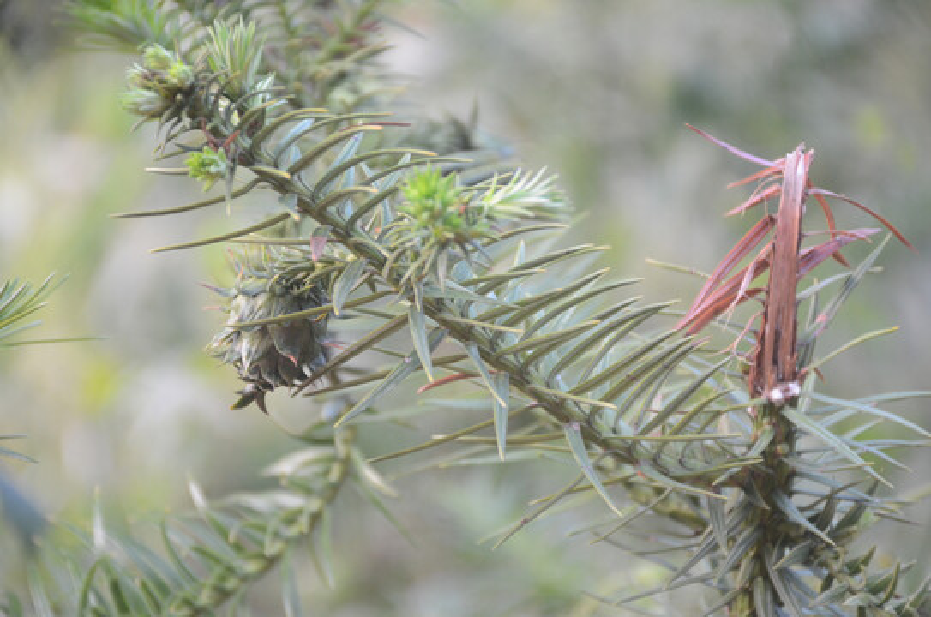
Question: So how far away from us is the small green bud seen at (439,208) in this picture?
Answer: 25.5 cm

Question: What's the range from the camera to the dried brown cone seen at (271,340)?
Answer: 28.8 cm

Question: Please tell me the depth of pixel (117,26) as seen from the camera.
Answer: 37.4 cm

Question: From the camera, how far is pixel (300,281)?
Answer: 29.2 cm

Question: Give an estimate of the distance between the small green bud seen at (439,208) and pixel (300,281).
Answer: 5.2 cm

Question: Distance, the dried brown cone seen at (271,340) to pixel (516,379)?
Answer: 5.8 cm

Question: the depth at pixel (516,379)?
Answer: 29.8 cm

